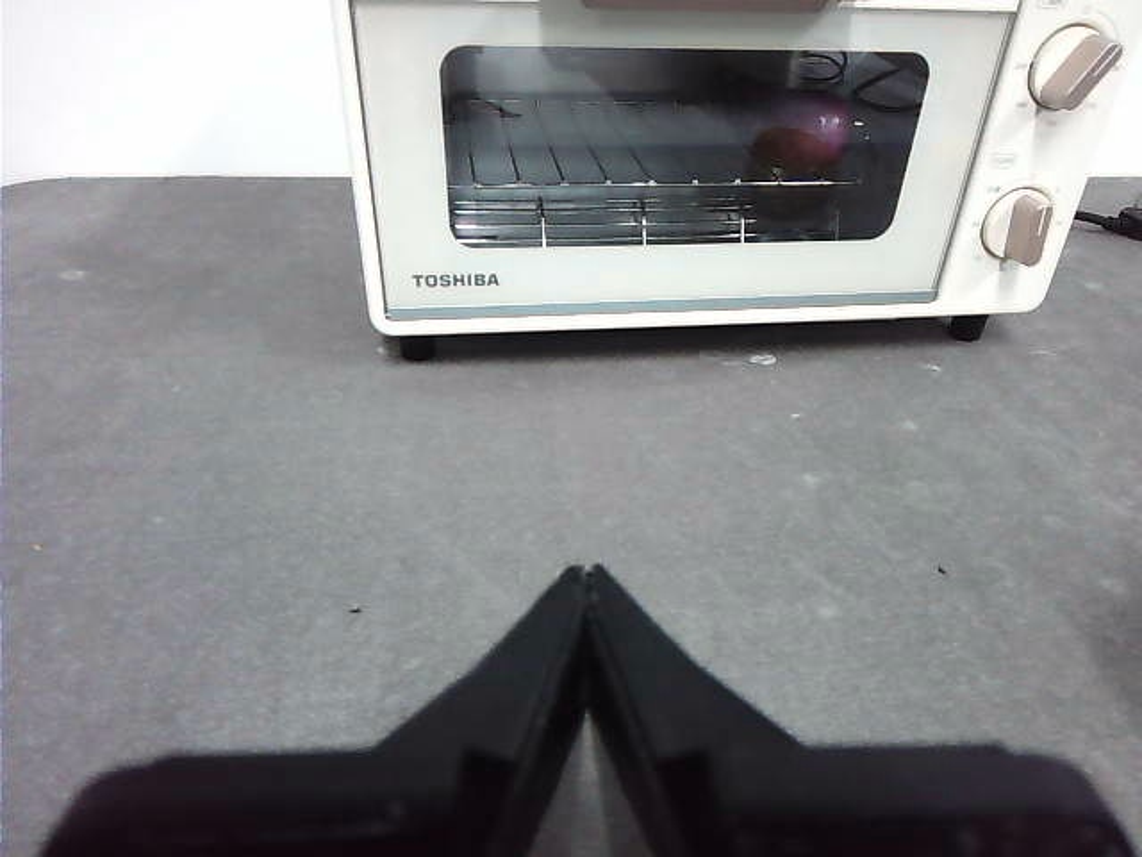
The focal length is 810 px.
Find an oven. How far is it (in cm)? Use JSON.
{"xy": [707, 102], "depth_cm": 36.5}
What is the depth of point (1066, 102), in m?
0.373
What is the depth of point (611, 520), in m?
0.331
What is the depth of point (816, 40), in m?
0.354
